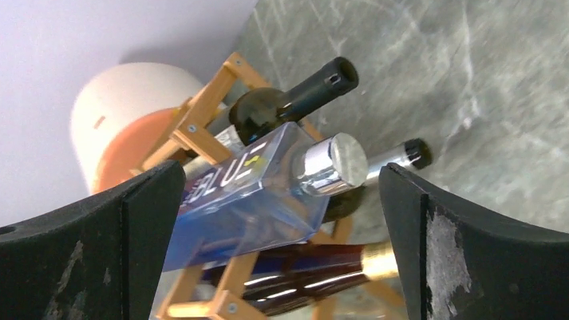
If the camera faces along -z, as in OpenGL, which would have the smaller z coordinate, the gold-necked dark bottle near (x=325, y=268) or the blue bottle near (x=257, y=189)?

the gold-necked dark bottle

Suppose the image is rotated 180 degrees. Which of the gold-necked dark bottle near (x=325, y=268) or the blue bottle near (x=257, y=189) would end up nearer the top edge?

the gold-necked dark bottle

